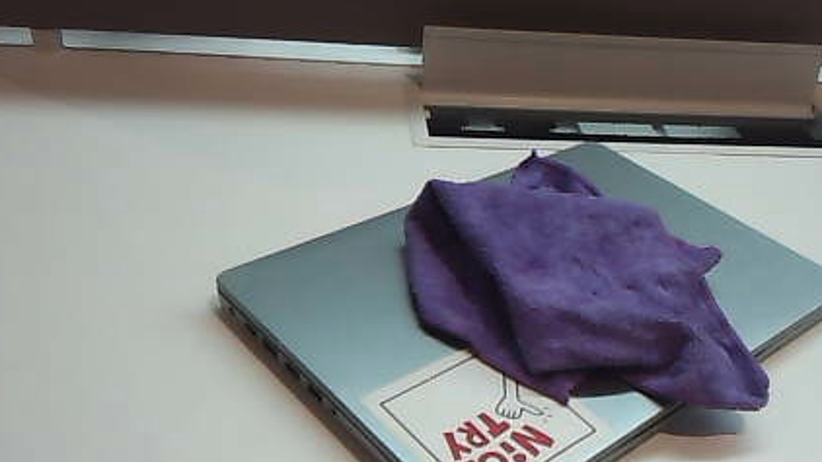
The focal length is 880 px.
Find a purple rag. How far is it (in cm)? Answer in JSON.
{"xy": [563, 281], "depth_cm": 48.6}
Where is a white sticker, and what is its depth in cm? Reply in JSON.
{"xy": [491, 429], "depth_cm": 42.6}
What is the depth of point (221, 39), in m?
0.79
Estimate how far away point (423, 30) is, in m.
0.78
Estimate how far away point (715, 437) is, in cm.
46.8
